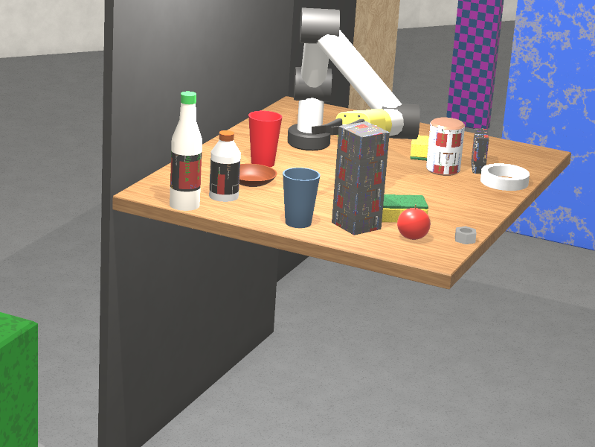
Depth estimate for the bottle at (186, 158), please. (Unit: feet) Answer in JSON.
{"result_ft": 10.0}

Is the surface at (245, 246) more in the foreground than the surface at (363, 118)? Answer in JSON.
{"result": false}

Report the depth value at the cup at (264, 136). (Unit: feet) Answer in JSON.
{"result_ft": 10.8}

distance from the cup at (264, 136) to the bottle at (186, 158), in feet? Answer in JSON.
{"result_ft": 1.0}

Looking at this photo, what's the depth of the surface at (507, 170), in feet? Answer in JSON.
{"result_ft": 11.1}

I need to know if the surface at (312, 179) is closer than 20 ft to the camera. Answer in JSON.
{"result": true}

